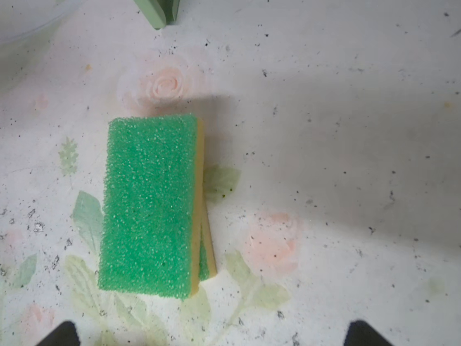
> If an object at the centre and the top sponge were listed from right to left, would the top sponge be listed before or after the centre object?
after
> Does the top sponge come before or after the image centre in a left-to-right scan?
before
